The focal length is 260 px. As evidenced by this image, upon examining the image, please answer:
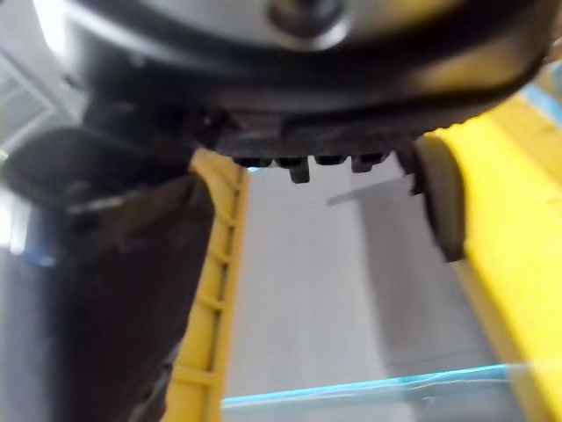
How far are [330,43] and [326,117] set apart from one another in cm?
1.3

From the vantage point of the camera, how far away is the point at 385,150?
7.1cm

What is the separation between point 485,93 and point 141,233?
0.239ft

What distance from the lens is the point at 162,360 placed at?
0.205 ft

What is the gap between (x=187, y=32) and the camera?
43 millimetres

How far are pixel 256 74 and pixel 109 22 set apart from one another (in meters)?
0.03

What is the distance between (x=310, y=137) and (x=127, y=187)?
0.04 metres

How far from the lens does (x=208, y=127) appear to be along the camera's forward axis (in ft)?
0.17

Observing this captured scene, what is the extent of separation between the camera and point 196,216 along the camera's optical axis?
0.06 metres

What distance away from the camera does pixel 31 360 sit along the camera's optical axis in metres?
0.04

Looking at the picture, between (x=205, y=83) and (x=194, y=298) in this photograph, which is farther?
(x=194, y=298)

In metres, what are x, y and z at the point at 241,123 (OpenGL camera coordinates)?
(-0.009, 0.019, -0.053)

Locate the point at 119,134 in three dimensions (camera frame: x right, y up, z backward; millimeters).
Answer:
(-31, 15, -48)

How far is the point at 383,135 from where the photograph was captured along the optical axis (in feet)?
0.20

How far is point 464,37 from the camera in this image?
0.05 meters

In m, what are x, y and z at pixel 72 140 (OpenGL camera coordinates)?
(-0.037, 0.014, -0.045)

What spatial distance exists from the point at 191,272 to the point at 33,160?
0.118 ft

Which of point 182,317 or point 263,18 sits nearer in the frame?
point 263,18

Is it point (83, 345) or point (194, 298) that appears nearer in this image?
point (83, 345)

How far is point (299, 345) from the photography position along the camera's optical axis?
72.3 cm

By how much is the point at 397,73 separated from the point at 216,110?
3.5 cm
